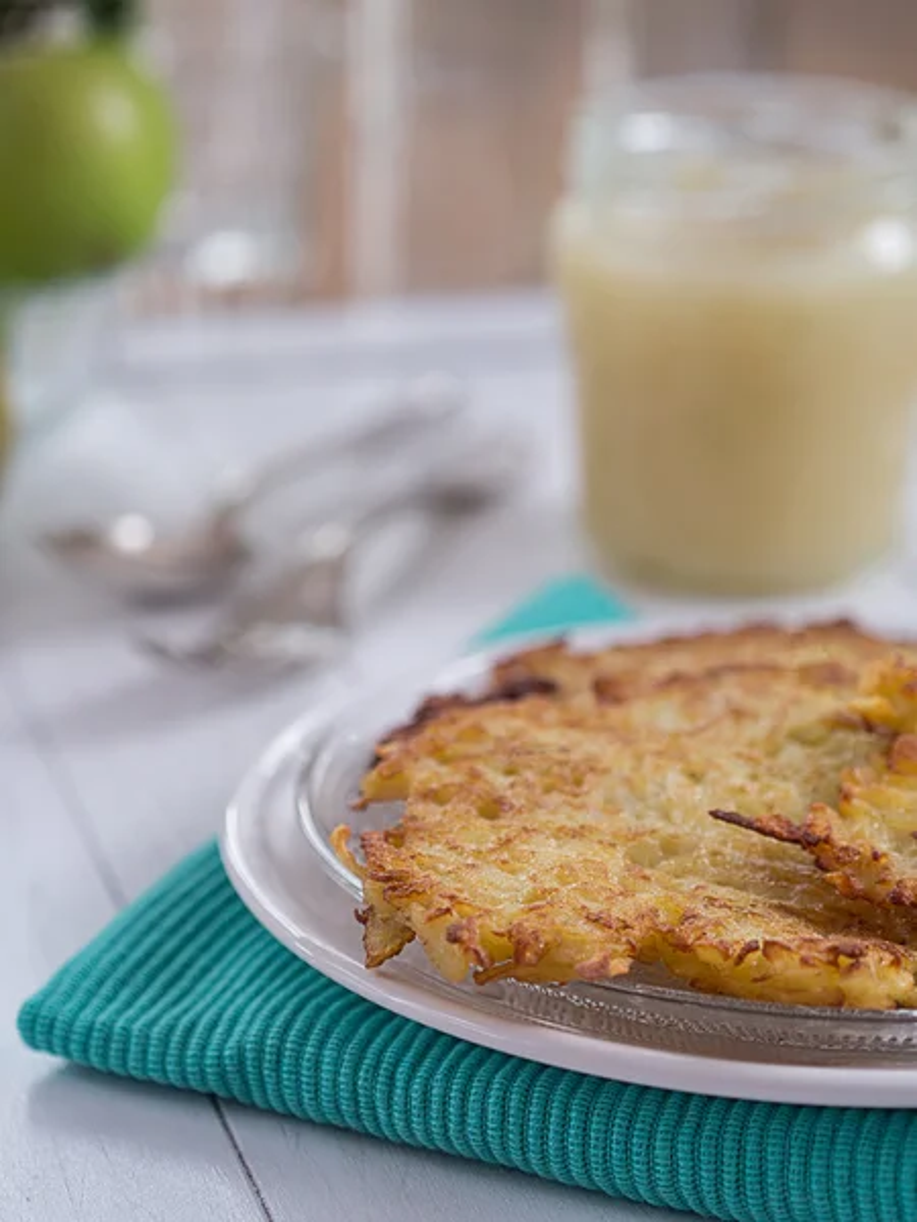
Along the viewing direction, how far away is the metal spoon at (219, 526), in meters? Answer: Roughly 0.846 m.
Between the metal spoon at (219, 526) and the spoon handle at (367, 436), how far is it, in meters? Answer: Somewhere around 0.070 m.
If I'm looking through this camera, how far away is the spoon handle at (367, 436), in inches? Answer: Its depth is about 35.2 in.
